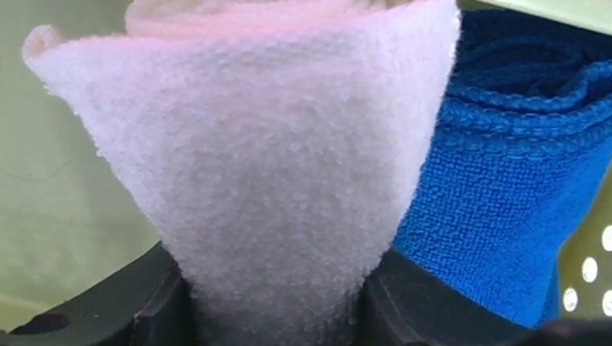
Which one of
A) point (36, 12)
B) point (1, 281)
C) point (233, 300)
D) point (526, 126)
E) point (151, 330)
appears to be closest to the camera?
point (151, 330)

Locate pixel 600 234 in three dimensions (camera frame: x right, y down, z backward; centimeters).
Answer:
(10.4, 2.2, -20.5)

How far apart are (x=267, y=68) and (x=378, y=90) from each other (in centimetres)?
1.6

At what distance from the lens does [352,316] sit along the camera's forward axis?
0.346 feet

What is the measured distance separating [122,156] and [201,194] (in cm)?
1.3

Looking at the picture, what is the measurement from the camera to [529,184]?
6.07 inches

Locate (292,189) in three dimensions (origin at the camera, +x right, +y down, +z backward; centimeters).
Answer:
(-0.2, 0.2, -8.4)

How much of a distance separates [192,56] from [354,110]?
23mm

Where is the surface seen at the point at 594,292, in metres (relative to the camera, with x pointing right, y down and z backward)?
(0.101, 0.042, -0.205)

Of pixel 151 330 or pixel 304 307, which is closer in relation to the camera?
pixel 151 330

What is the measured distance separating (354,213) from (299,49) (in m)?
0.030

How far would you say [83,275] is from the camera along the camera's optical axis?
248 millimetres

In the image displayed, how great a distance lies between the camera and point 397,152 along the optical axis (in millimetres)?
86

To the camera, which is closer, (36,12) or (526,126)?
(526,126)

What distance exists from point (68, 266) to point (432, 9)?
215 mm

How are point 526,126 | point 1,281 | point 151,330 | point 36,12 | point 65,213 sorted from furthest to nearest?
point 1,281, point 65,213, point 36,12, point 526,126, point 151,330

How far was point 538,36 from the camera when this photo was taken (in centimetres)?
16.1

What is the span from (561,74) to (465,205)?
44mm

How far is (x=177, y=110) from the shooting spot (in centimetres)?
7.6

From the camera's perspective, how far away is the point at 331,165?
0.272 ft

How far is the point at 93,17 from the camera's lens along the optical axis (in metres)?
0.182

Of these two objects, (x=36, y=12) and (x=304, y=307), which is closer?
(x=304, y=307)

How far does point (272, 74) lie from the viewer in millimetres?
73
